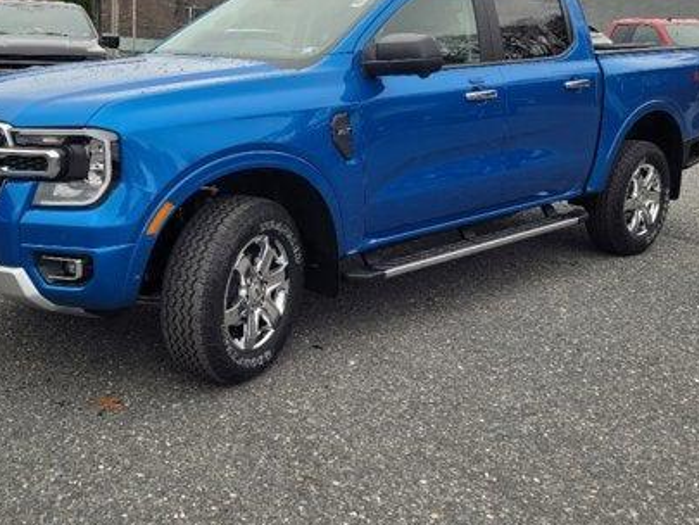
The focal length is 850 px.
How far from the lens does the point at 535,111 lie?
475cm

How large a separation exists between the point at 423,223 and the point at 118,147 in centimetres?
176

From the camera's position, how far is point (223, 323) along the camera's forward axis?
337 cm

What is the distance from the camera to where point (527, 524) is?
106 inches

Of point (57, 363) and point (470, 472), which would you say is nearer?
point (470, 472)

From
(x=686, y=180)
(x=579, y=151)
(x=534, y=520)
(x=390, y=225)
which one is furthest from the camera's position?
(x=686, y=180)

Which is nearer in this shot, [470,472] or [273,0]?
[470,472]

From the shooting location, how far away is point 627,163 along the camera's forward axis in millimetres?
5532

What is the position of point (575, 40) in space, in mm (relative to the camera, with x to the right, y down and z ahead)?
(1403, -1377, 5225)

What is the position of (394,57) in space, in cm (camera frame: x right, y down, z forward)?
(20, -89, 366)

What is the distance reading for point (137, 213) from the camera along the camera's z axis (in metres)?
3.08

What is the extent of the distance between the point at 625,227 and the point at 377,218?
7.80ft

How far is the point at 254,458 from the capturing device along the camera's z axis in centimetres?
302

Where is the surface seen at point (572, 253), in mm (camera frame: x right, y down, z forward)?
(1529, -70, 5893)

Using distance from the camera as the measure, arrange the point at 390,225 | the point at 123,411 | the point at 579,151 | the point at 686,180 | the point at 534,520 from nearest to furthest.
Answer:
the point at 534,520 → the point at 123,411 → the point at 390,225 → the point at 579,151 → the point at 686,180

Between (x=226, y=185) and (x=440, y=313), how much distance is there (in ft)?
5.08

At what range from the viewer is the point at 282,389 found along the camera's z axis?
358cm

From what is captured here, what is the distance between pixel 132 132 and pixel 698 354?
2.82 m

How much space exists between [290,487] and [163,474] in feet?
1.44

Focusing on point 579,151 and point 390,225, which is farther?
point 579,151

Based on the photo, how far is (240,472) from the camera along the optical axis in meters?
2.93

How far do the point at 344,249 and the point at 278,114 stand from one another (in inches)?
28.9

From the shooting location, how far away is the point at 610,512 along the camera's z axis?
2788mm
